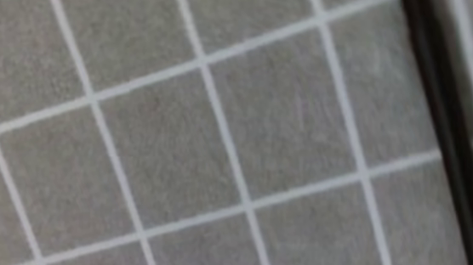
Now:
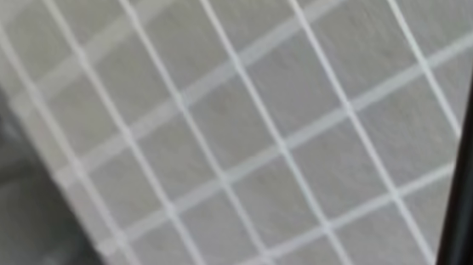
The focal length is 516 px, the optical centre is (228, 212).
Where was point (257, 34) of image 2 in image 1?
out of view
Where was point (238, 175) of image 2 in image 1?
out of view
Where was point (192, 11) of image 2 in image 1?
out of view
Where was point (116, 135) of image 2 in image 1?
out of view
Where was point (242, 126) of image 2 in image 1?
out of view
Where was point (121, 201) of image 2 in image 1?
out of view
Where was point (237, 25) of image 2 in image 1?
out of view
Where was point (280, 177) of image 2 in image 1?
out of view
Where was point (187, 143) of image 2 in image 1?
out of view
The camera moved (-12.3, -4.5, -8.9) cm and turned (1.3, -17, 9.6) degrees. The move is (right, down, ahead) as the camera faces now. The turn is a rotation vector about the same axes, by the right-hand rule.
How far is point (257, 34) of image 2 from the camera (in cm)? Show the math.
Match in image 1: out of view, so can't triangulate
Estimated depth ≈ 25.6 cm
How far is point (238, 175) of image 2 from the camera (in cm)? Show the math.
Match in image 1: out of view, so can't triangulate
Estimated depth ≈ 27.8 cm
